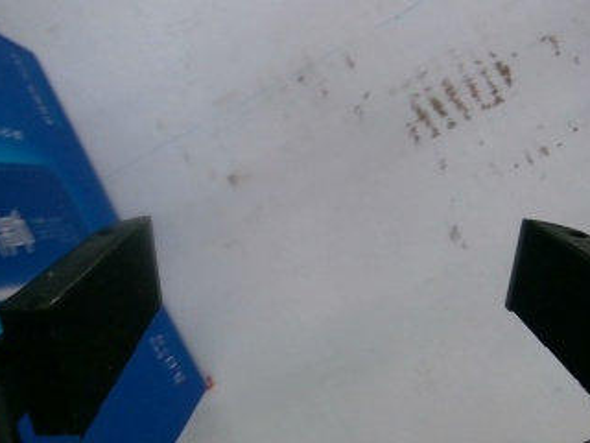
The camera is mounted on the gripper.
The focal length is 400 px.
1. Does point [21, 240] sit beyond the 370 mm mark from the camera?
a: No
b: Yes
a
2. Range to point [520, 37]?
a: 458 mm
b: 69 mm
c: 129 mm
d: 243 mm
d
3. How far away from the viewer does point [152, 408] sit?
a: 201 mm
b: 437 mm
a
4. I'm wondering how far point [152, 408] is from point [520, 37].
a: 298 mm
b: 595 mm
a
